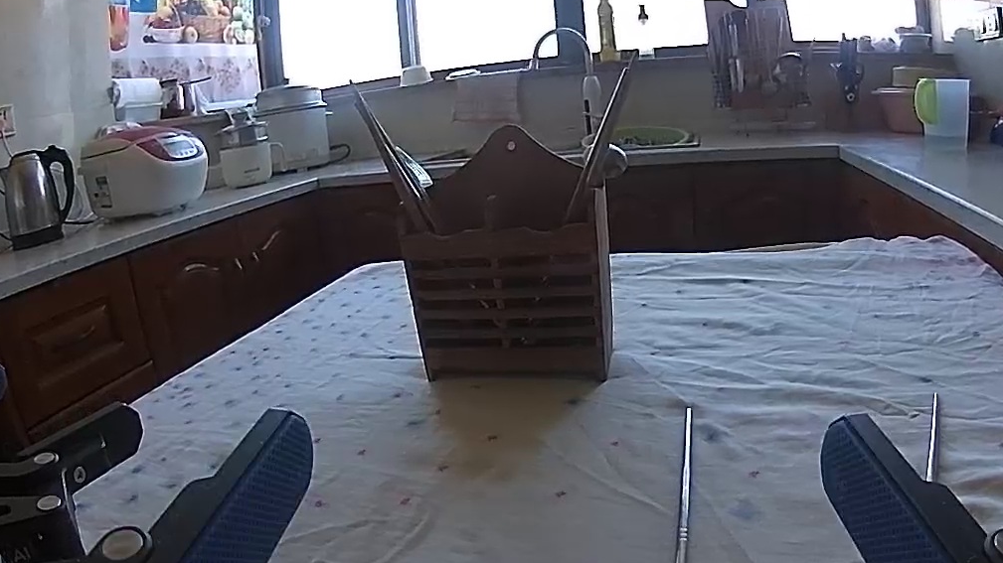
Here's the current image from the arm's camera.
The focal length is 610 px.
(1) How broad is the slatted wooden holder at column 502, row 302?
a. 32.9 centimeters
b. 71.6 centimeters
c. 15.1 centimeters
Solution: c
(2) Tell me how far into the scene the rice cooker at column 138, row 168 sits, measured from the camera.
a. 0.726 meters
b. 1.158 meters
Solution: b
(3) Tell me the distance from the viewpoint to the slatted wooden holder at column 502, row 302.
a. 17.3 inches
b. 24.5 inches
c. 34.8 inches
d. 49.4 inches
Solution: a
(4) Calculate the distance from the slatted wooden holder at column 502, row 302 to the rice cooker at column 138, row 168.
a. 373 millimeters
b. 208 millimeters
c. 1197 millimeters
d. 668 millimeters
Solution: c
